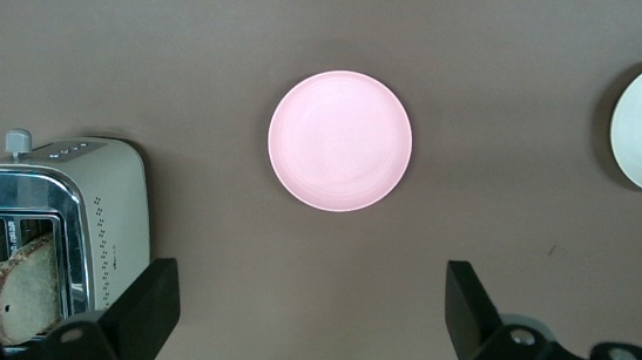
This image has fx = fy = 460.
As far as I can tell, the pink plate at pixel x=340, y=135 is 0.65 m from the camera.
For the pink plate at pixel x=340, y=135, the width is 0.20 m.
